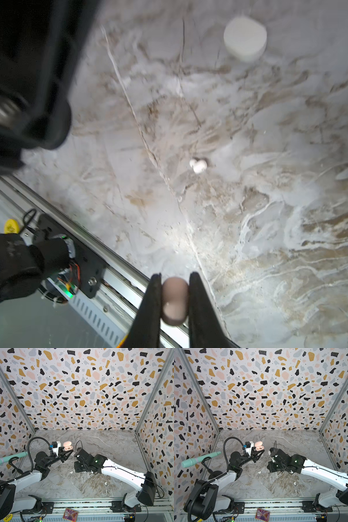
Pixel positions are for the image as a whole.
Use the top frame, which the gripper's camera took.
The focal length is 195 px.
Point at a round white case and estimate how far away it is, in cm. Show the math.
Position in the image: (244, 38)
Edges: (224, 28), (265, 49)
Apparent size = √((265 - 224)² + (49 - 28)²) = 46 px
Actual size ≈ 6.2 cm
Depth = focal length × actual size / apparent size = 195 × 6.2 / 46 = 26.3 cm
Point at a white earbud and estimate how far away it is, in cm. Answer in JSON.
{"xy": [199, 164], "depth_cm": 28.5}
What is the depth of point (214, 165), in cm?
28.9
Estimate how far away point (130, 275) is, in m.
0.34
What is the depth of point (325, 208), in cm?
23.4
